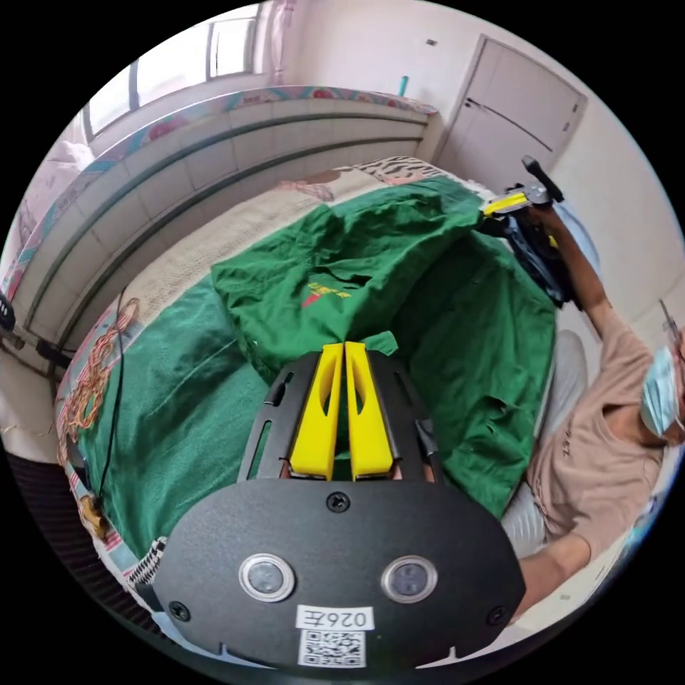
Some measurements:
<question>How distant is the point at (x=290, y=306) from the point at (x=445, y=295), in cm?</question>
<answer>Approximately 37.8 centimetres.</answer>
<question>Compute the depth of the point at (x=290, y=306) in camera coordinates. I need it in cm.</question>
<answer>Somewhere near 36.3 centimetres.</answer>
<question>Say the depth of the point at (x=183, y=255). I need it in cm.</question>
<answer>I'd say 44.2 centimetres.</answer>
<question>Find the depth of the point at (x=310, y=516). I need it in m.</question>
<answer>Depth: 0.043 metres.</answer>
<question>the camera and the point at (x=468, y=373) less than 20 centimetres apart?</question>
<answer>no</answer>
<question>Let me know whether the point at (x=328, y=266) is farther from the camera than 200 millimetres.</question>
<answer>yes</answer>
